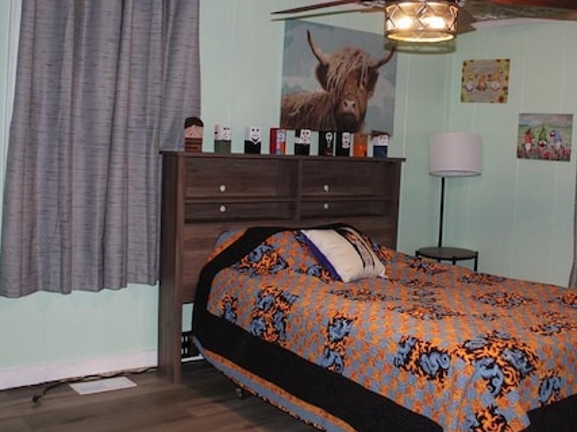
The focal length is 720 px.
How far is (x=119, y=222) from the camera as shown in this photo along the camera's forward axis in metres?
4.02

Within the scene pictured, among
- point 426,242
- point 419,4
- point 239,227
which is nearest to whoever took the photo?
point 419,4

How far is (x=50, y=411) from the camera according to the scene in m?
3.64

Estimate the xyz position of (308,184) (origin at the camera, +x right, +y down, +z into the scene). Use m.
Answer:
(0.13, -0.21, 4.66)

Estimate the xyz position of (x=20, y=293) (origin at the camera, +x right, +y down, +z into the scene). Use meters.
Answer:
(-1.35, 0.39, 3.76)

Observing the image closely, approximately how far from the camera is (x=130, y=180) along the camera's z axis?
160 inches

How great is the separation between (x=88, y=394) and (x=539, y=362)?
2367 millimetres

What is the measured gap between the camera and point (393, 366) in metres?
2.76

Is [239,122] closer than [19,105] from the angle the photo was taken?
No

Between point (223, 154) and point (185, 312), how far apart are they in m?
1.03

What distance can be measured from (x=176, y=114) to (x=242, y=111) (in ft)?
1.66

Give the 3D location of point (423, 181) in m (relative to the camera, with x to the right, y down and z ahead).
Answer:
(1.04, -0.27, 5.48)

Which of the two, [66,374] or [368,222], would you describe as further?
[368,222]

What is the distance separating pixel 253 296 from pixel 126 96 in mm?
1316

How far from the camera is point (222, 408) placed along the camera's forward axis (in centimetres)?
375

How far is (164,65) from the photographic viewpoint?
4125 mm

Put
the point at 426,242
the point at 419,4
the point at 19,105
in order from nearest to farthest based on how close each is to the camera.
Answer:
1. the point at 419,4
2. the point at 19,105
3. the point at 426,242

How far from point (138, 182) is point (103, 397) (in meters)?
1.16

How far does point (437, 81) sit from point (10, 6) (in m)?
3.10

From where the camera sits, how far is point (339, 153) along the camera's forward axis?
4853 millimetres

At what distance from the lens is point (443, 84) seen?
5.52 meters

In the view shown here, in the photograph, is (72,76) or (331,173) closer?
(72,76)

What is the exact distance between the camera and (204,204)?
427 centimetres
